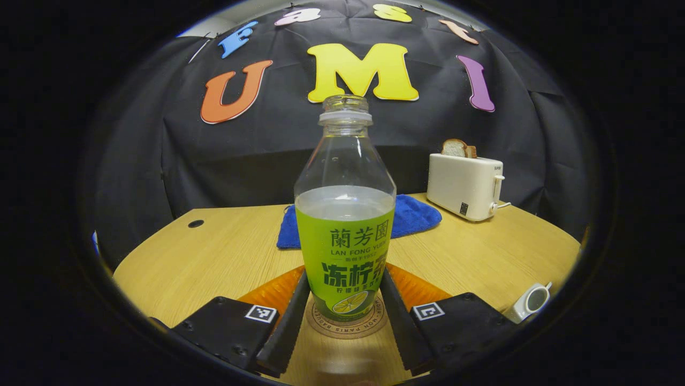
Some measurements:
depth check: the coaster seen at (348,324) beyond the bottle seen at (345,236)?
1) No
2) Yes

2) Yes

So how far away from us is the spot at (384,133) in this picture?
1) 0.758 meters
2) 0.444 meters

2) 0.444 meters

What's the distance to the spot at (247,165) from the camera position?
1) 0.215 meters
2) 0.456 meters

2) 0.456 meters

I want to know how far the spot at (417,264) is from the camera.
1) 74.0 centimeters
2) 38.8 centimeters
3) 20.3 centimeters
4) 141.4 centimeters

3) 20.3 centimeters

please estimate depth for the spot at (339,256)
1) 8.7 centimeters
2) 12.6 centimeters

1) 8.7 centimeters

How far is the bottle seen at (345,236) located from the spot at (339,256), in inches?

0.6 inches

